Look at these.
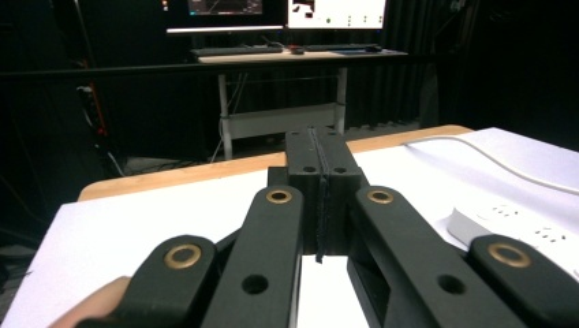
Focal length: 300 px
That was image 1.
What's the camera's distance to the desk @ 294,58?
137 centimetres

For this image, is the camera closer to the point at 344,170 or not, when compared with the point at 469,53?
Yes

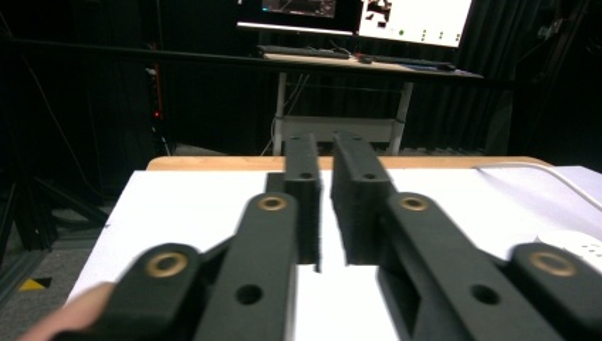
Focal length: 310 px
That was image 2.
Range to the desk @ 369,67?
127 centimetres

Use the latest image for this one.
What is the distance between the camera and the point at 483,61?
229 centimetres

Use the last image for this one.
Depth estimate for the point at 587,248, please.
30 centimetres

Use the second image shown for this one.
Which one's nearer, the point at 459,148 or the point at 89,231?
The point at 89,231

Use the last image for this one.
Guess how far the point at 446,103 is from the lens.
247 centimetres

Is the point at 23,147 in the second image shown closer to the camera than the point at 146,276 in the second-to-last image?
No

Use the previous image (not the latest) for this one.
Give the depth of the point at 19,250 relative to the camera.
125 centimetres

